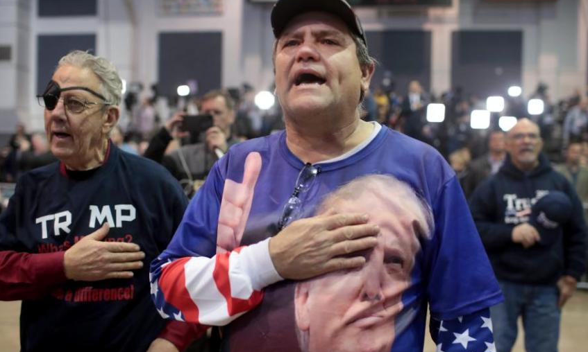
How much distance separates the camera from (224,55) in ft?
57.8

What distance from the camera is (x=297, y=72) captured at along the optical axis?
147 centimetres

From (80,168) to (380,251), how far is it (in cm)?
129

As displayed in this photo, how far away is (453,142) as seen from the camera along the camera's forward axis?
37.9 ft

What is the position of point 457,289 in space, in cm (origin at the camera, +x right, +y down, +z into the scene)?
(40, 28, 141)

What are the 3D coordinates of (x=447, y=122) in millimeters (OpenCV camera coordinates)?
(3146, -1103, 11619)

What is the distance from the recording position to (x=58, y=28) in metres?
18.3

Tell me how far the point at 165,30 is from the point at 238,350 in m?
17.8

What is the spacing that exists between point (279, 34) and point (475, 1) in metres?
16.8

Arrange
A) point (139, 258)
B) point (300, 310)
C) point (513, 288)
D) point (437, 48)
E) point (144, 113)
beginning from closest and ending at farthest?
point (300, 310) < point (139, 258) < point (513, 288) < point (144, 113) < point (437, 48)

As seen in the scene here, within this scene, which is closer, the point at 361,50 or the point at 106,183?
the point at 361,50

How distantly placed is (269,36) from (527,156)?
1437 centimetres

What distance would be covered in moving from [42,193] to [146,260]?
0.45m

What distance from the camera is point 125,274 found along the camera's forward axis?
1989 mm

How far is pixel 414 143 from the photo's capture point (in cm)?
153

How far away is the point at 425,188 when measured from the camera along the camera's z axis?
1.44 metres

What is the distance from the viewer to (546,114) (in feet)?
42.2

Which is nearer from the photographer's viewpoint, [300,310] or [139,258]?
[300,310]

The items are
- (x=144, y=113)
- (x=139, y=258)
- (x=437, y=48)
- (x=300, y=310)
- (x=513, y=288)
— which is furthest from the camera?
(x=437, y=48)

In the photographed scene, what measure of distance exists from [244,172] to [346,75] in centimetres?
37

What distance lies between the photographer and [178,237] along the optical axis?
1534 millimetres

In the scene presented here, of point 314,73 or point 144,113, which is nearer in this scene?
point 314,73

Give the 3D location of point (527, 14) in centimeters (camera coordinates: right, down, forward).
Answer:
(689, -479, 1669)
